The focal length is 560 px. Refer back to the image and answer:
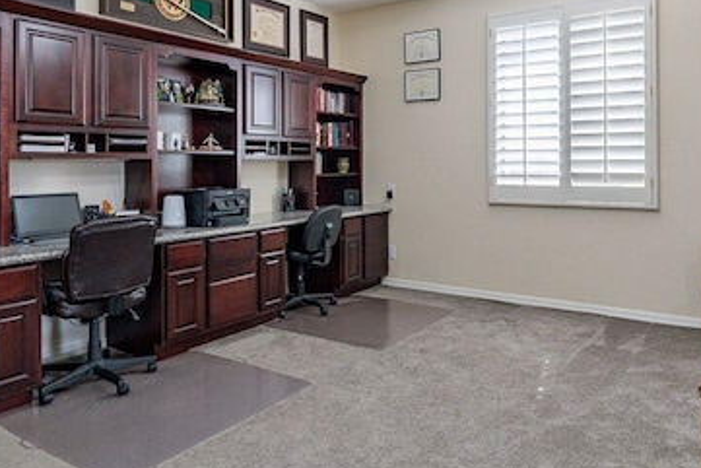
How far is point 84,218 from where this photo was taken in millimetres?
3691

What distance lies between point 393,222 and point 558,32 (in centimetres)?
234

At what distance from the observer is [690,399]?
115 inches

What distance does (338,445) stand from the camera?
258cm

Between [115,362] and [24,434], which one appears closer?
[24,434]

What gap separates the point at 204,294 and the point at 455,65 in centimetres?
298

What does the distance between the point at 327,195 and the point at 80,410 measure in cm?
324

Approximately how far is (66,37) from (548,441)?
3373 millimetres

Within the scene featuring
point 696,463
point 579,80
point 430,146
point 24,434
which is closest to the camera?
point 696,463

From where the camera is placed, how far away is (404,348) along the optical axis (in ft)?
12.6

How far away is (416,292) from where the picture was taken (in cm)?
541

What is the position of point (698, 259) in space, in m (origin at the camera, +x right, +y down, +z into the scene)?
(2.58, 0.18, 4.07)

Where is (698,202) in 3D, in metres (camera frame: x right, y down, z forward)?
(2.56, -0.23, 4.01)

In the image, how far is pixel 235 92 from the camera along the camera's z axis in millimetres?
4366

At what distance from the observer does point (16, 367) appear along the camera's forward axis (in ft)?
9.83

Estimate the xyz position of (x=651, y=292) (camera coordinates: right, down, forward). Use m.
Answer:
(2.32, 0.44, 4.27)

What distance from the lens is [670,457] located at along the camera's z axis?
2.38 metres

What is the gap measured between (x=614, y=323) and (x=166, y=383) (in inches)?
126

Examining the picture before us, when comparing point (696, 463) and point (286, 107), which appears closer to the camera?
point (696, 463)

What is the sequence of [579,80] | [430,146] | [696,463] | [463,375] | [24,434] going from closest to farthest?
1. [696,463]
2. [24,434]
3. [463,375]
4. [579,80]
5. [430,146]

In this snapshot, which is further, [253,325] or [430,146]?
[430,146]

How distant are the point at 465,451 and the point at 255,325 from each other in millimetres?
2240

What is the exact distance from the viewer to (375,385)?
323 cm
